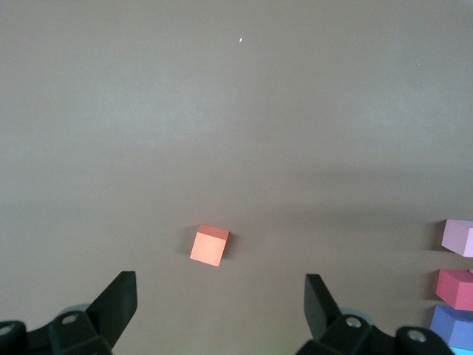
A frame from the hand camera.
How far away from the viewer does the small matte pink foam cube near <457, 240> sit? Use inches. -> 22.8 inches
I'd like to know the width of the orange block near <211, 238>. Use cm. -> 6.1 centimetres
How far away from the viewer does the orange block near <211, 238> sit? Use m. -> 0.586 metres
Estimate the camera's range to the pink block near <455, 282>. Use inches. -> 22.9 inches
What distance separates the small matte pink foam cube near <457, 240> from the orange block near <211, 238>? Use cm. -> 50.2 centimetres
